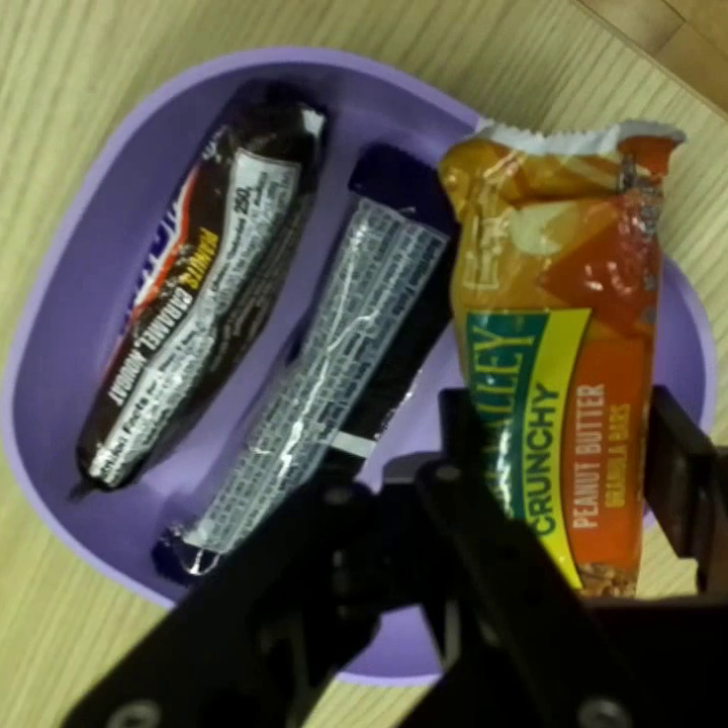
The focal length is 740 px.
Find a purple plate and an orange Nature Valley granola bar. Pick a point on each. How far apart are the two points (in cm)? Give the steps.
Purple plate: at (385, 109), depth ~ 19.8 cm
Orange Nature Valley granola bar: at (556, 195), depth ~ 14.0 cm
Offset across the image ~ 5.0 cm
Depth offset = 19.8 - 14.0 = 5.8 cm
Total distance = sqrt(offset across the image**2 + depth offset**2) = sqrt(5.0**2 + 5.8**2) = 7.7 cm
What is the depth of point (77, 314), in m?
0.212
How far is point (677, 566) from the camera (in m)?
0.267
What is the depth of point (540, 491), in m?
0.157
